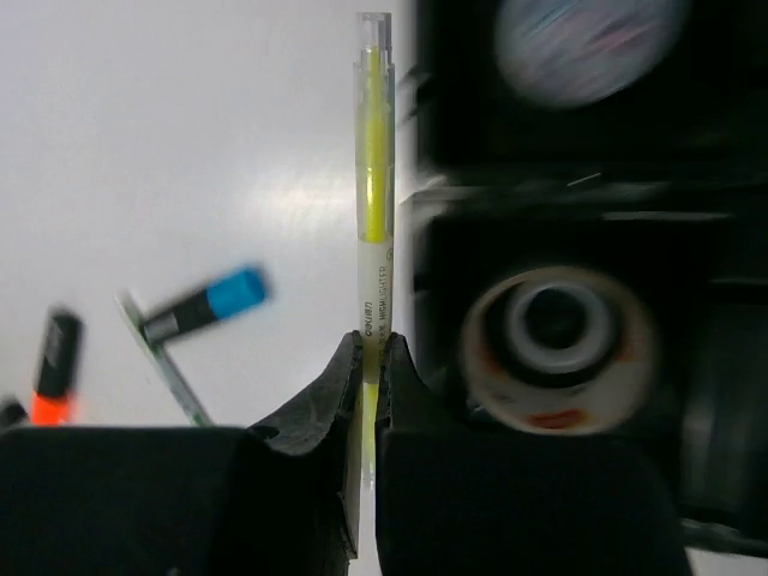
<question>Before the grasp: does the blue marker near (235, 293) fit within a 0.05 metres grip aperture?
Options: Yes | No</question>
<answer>Yes</answer>
